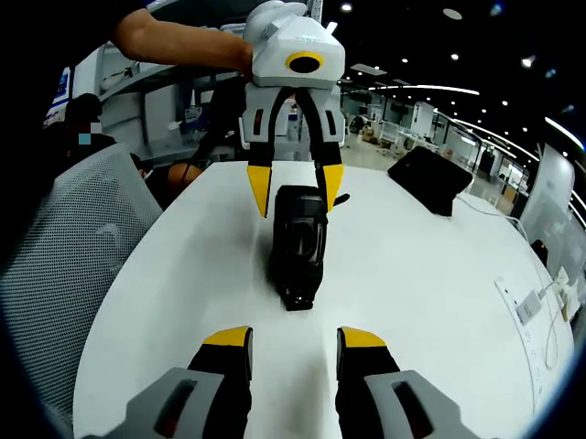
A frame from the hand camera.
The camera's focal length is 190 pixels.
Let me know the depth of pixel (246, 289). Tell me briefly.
18.5cm from the camera.
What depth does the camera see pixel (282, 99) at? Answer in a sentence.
I'd say 16.1cm.
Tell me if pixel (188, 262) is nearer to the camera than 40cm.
Yep
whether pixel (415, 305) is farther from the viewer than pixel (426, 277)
Nope
